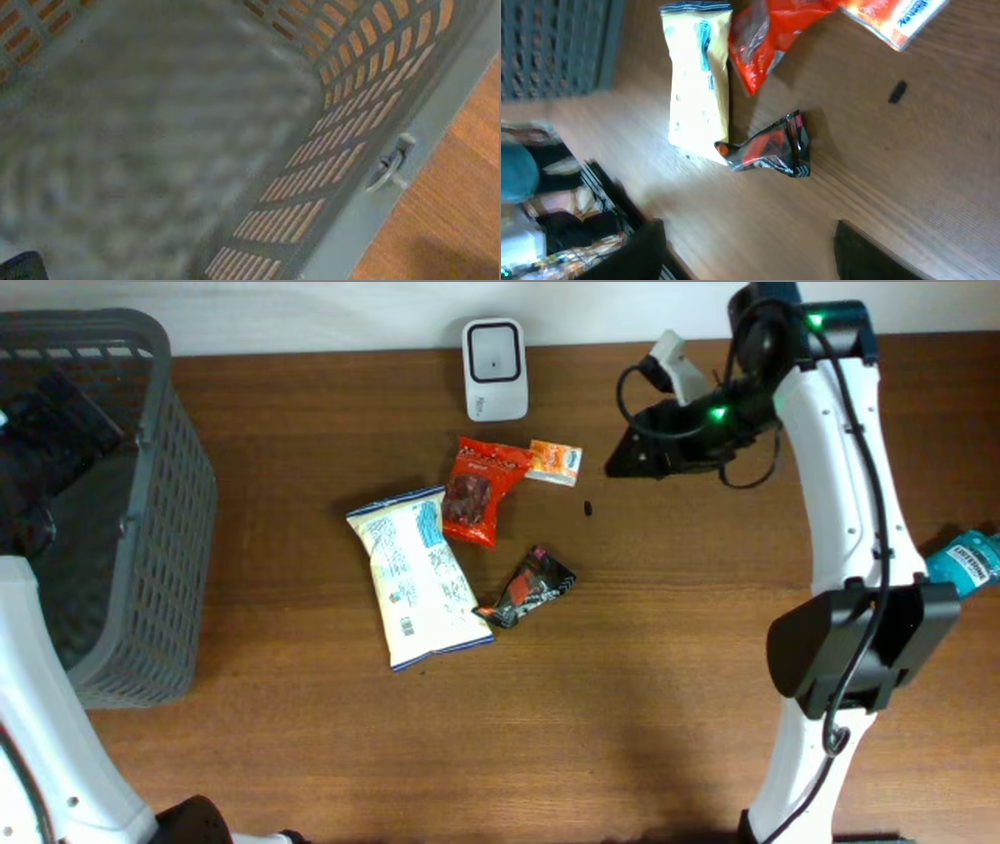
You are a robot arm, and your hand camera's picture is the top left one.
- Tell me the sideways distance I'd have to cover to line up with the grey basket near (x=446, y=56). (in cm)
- Right 7.5 centimetres.
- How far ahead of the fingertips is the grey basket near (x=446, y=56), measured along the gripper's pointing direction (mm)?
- About 157 millimetres.
